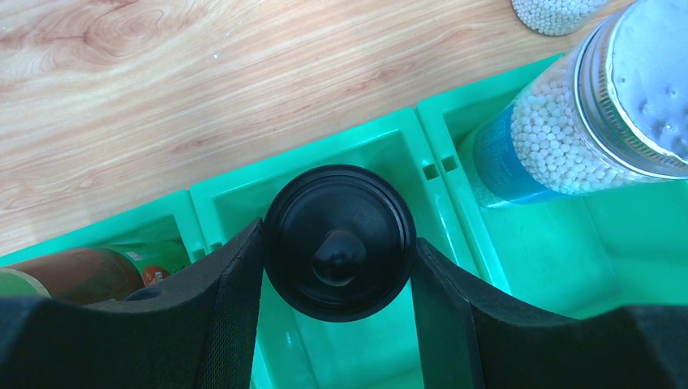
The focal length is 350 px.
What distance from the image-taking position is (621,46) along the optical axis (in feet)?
0.331

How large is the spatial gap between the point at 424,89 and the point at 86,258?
0.225 metres

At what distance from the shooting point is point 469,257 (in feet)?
0.558

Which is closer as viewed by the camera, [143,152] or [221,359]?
[221,359]

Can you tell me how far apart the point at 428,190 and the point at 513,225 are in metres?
0.109

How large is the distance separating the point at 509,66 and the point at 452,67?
0.042 meters

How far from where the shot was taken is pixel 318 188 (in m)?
0.133

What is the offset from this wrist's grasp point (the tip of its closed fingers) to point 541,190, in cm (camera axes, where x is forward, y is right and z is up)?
(1.6, 9.1, 2.2)

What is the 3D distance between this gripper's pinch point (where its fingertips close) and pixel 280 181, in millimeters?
54

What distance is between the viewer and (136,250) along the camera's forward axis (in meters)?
0.178

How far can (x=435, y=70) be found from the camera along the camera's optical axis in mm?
257

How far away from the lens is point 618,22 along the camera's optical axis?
0.334ft

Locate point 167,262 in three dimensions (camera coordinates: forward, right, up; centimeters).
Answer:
(19.1, -10.0, -3.5)

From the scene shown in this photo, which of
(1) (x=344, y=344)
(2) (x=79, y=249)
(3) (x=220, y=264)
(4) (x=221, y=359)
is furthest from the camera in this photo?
(1) (x=344, y=344)

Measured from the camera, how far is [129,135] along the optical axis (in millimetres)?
256

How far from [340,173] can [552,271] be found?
0.633ft

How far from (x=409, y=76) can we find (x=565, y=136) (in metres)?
0.149

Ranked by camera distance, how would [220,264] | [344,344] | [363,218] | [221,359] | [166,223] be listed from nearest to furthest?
[221,359]
[220,264]
[363,218]
[166,223]
[344,344]

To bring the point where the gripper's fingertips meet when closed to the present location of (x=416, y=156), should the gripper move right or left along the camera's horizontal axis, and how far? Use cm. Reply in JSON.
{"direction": "right", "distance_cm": 3.4}

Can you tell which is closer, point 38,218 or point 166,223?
point 166,223

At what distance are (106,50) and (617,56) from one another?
1.033 feet

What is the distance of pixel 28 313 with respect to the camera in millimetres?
32

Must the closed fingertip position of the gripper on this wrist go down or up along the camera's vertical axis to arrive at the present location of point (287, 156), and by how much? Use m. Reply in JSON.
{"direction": "up", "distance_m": 0.039}

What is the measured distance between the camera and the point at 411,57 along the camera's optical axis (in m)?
0.258

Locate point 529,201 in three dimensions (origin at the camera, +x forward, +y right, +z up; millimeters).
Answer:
(193, 99, -2)

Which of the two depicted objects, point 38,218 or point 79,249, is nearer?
point 79,249

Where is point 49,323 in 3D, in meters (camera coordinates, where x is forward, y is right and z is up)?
(0.032, -0.028, -0.012)
